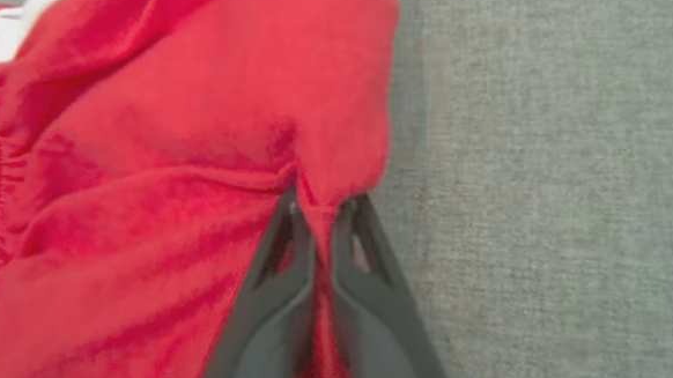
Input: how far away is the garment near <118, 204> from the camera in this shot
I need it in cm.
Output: Looks like 11.3 centimetres.
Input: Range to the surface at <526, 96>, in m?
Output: Maybe 0.153 metres.
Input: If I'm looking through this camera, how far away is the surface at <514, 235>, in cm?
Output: Its depth is about 14.1 centimetres.
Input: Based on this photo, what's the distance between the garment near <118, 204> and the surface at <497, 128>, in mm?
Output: Around 95 millimetres, point to point.
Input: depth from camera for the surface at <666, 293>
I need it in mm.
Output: The surface at <666, 293> sits about 131 millimetres away.
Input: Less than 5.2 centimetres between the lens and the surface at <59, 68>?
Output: No
